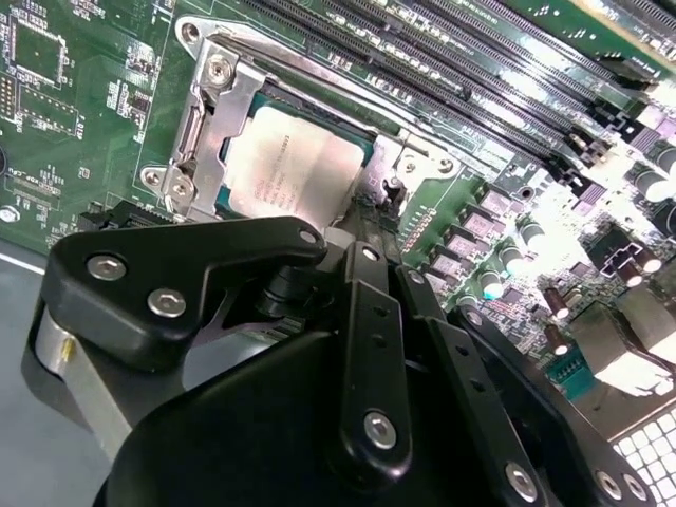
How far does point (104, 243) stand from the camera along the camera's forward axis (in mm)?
76

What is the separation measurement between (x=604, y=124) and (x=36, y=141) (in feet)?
0.642

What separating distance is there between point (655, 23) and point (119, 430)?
0.159 meters

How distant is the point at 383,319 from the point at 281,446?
0.036 m

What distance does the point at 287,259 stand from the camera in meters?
0.103

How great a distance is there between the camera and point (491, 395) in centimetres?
8.1

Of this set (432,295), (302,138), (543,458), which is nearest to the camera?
(543,458)

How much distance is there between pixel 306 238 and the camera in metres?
0.110

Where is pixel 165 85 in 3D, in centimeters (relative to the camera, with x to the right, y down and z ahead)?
(-5.7, -5.6, 14.0)

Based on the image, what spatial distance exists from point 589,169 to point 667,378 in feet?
0.299

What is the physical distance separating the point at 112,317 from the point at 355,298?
47 mm

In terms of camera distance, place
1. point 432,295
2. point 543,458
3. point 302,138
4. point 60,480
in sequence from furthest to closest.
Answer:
1. point 60,480
2. point 302,138
3. point 432,295
4. point 543,458

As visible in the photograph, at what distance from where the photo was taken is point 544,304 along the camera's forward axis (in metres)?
0.180

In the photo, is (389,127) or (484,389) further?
(389,127)

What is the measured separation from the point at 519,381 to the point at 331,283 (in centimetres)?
5.2

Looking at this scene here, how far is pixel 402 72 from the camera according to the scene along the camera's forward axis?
0.128 meters

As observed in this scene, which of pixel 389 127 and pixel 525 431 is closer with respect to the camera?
pixel 525 431

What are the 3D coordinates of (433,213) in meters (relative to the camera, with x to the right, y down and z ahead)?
(0.037, -0.014, 0.159)

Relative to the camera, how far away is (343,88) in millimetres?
133

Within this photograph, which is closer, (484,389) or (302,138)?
(484,389)

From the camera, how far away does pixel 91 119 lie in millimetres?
149

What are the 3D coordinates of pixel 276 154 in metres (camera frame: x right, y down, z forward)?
(-0.020, -0.033, 0.143)

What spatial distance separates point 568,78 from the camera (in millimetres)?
126
